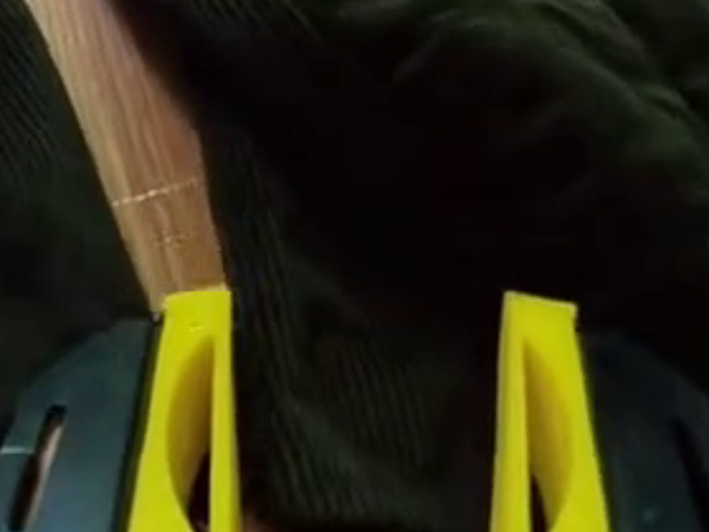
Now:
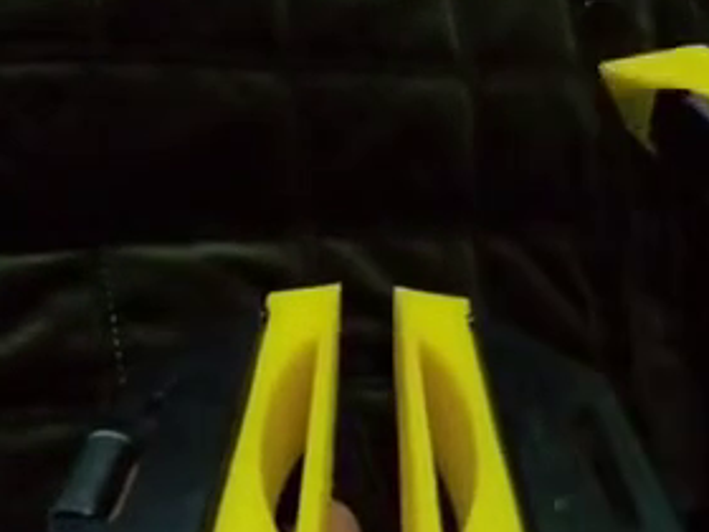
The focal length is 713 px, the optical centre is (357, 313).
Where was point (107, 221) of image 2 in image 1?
hidden
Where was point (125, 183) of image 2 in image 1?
hidden
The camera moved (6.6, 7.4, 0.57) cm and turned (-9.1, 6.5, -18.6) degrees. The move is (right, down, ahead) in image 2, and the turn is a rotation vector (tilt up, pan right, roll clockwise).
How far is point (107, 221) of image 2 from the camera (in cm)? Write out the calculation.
Same point in image 1: hidden, so can't triangulate
Depth ≈ 16.1 cm
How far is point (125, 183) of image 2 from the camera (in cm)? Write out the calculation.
Same point in image 1: hidden, so can't triangulate
Depth ≈ 16.3 cm
